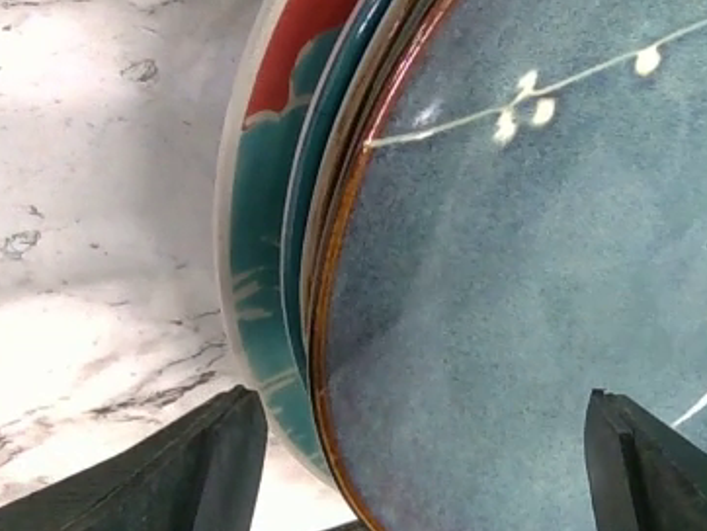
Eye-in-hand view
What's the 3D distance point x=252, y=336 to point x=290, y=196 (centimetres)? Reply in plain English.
A string stretched from point x=252, y=336 to point x=290, y=196 would measure 3.6 cm.
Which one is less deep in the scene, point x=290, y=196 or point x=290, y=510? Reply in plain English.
Checking point x=290, y=196 against point x=290, y=510, the one with less depth is point x=290, y=196.
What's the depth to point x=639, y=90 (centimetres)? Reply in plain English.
Point x=639, y=90 is at a depth of 17.1 cm.
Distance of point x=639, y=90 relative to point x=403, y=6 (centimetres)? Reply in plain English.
Point x=639, y=90 lies at a distance from point x=403, y=6 of about 6.7 cm.
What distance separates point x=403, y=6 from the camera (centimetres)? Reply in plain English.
Point x=403, y=6 lies at roughly 13.5 cm from the camera.
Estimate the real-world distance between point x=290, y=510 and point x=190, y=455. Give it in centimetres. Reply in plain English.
Measured in 3D, the distance from point x=290, y=510 to point x=190, y=455 is 14.0 cm.
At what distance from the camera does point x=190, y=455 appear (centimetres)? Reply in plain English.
The depth of point x=190, y=455 is 11.1 cm.
